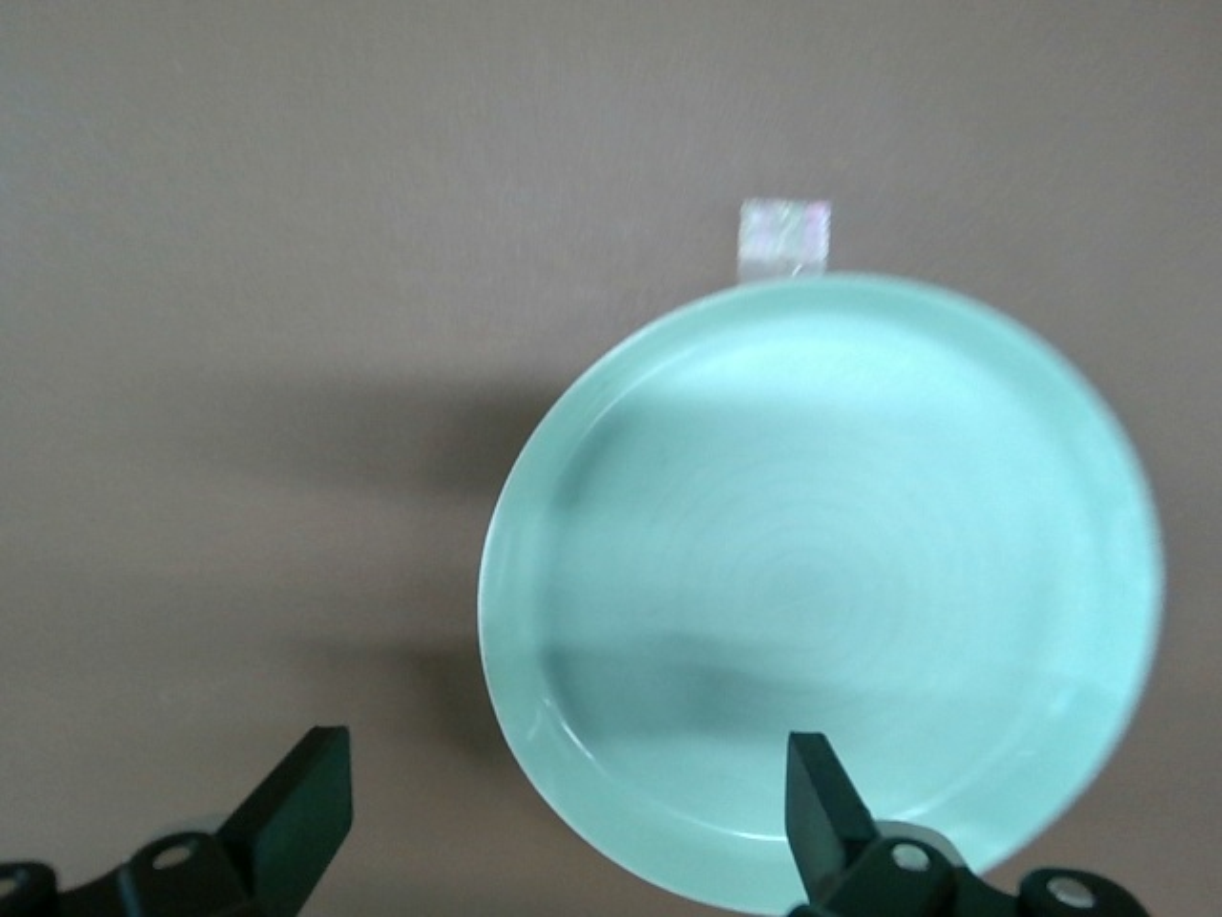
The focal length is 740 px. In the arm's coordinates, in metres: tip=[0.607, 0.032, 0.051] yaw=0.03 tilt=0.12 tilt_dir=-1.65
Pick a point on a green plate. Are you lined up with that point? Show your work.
Green plate: at (833, 505)
Going straight down, the gripper lands at: (584, 638)
Gap right in the image ≈ 0.073 m
Gap up in the image ≈ 0.039 m
Image right, in the arm's axes = (cos(yaw), sin(yaw)) = (cos(0.03), sin(0.03)) = (1.000, 0.030)
Image up, in the arm's axes = (-sin(yaw), cos(yaw)) = (-0.030, 1.000)
Move = gap right × image right + gap up × image up = 0.073 × (1.000, 0.030) + 0.039 × (-0.030, 1.000) = (0.072, 0.041) m
Goal = tip + move = (0.607, 0.032) + (0.072, 0.041) = (0.679, 0.073) m
Length of the move = √(0.072² + 0.041²) = 0.083 m
Lined up (within 0.02 m)? 0.083 ≥ 0.02, so no
